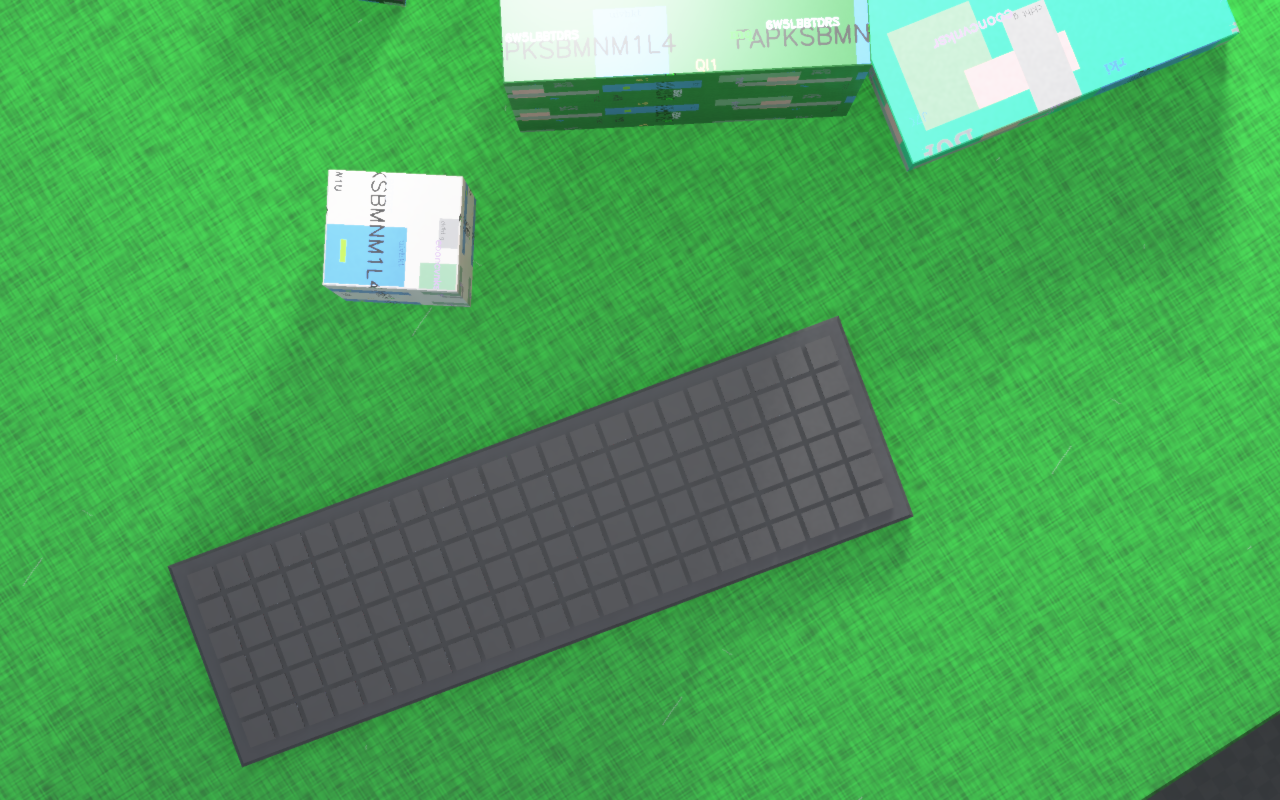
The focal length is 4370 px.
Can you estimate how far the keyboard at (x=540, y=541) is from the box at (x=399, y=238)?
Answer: about 0.26 metres
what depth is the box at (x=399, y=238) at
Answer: about 2.47 metres
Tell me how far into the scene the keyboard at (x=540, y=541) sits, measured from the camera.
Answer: about 2.64 metres
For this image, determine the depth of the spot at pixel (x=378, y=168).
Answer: about 2.66 metres
